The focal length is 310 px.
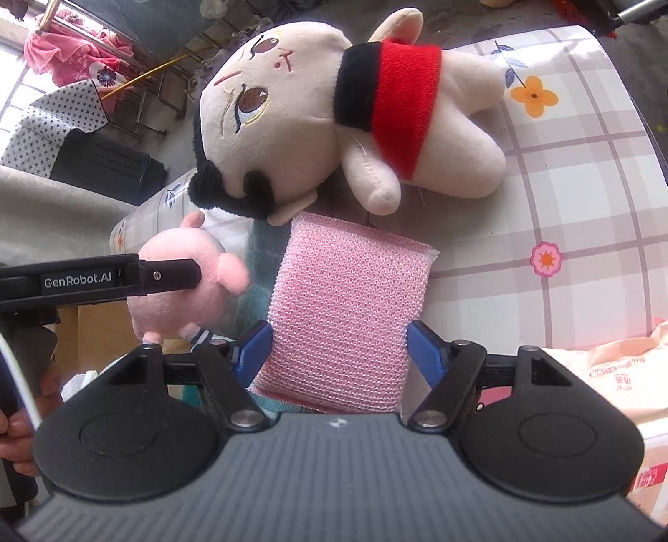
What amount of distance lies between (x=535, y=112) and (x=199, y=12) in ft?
4.794

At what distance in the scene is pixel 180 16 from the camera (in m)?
0.939

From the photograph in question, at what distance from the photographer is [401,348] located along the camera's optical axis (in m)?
0.147

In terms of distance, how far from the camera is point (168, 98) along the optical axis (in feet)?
4.414

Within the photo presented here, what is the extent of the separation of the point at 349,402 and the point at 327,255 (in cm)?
7.5

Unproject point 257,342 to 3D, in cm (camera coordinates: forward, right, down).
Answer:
(12.3, -3.3, 3.3)

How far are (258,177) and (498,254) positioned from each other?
139 millimetres

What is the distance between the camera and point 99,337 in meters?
0.320

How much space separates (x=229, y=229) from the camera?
25.9cm

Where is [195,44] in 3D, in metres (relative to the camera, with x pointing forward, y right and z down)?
(1.213, -0.739, -1.125)

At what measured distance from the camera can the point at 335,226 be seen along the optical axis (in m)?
0.164

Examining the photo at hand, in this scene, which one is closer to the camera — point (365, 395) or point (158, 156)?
point (365, 395)

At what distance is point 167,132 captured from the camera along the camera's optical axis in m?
1.393

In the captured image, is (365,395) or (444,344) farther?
(365,395)

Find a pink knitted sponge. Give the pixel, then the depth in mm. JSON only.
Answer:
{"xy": [346, 308], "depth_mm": 151}

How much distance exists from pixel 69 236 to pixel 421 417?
118.2cm

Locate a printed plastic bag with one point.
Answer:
(617, 375)

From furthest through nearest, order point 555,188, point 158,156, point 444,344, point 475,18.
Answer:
point 158,156 > point 475,18 > point 555,188 > point 444,344

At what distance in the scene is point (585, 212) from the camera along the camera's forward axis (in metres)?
0.130
